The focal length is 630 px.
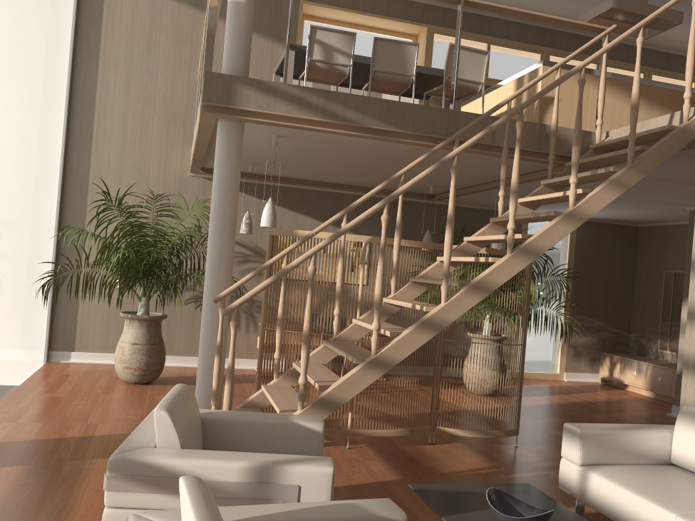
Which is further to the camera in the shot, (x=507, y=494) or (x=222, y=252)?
(x=222, y=252)

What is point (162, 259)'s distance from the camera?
6.60 metres

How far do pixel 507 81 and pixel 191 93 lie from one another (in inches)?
150

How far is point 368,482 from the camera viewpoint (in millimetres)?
4114

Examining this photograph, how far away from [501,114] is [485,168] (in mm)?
1168

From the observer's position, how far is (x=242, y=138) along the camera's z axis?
475 centimetres

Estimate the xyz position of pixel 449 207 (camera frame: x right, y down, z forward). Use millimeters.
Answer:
(625, -328, 3883)

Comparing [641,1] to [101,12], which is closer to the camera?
[641,1]

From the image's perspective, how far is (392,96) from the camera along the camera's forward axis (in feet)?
24.2

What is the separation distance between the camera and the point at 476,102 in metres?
7.75

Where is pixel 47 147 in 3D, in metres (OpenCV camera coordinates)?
(-3.09, -1.17, 6.51)

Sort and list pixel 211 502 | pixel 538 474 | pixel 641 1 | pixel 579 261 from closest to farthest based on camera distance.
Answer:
pixel 211 502, pixel 538 474, pixel 641 1, pixel 579 261

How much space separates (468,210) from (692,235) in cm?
280

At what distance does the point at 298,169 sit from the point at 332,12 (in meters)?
2.48

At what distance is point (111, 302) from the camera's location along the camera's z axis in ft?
25.0

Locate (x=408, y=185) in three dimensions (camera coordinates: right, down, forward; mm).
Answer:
(363, -449, 3798)

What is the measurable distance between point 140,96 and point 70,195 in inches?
57.3

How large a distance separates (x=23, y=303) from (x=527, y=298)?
15.2ft

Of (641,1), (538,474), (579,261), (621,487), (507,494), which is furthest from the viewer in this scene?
(579,261)

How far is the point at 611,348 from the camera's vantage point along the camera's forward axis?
9.50 m

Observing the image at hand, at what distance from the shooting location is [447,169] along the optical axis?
6.49 metres

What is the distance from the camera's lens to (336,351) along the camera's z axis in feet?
13.8

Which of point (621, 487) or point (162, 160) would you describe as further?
point (162, 160)
